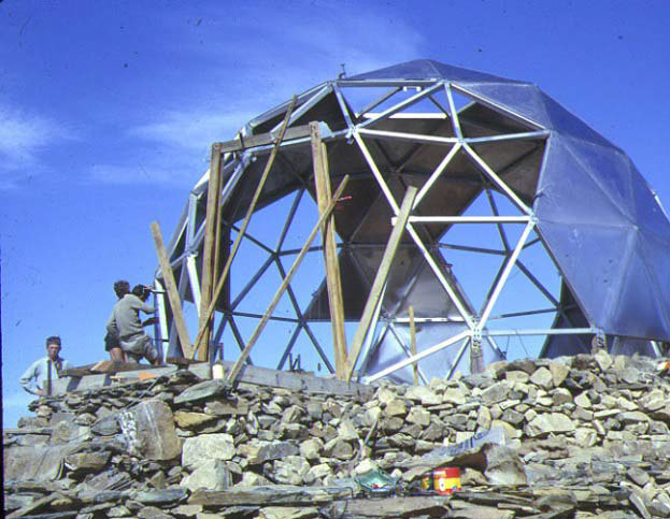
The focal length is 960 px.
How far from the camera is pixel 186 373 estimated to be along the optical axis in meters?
11.4

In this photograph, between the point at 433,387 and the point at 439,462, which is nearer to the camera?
the point at 439,462

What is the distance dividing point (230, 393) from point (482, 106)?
10148 millimetres

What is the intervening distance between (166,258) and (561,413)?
639 cm

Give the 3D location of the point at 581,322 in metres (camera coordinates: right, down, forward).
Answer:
(5.54, 1.43, 21.53)

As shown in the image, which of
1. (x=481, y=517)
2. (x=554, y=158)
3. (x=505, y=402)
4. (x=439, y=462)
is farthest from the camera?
(x=554, y=158)

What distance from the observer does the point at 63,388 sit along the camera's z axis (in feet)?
43.5

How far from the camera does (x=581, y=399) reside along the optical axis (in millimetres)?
12852

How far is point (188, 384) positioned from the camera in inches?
450

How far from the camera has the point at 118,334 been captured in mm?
13977

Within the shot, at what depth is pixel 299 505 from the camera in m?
9.19

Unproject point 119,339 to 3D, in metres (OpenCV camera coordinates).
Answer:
(-3.13, 1.16, 13.92)

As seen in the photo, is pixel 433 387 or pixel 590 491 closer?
pixel 590 491

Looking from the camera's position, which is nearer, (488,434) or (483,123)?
(488,434)

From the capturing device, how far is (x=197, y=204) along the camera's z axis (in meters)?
19.6

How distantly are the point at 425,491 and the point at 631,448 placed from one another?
3.65 metres

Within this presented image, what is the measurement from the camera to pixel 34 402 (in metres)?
12.7

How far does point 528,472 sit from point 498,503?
5.49ft

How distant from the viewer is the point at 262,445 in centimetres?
1095

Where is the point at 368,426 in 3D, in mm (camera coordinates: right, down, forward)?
(424, 2118, 12156)

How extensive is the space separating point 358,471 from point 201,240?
353 inches

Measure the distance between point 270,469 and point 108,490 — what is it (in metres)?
1.94

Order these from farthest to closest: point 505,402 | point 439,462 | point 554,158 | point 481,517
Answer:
point 554,158 > point 505,402 > point 439,462 > point 481,517
